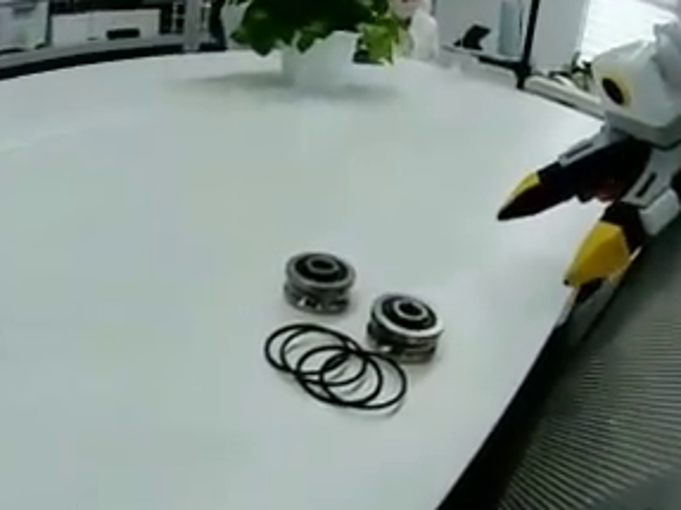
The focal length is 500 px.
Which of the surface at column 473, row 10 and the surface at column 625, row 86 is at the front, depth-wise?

the surface at column 625, row 86

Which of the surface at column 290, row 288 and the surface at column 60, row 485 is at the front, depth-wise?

the surface at column 60, row 485

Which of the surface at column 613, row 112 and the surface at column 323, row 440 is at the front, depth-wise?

the surface at column 323, row 440

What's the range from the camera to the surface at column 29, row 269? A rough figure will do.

approximately 290 millimeters

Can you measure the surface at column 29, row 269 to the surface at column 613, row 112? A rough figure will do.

approximately 430 millimeters

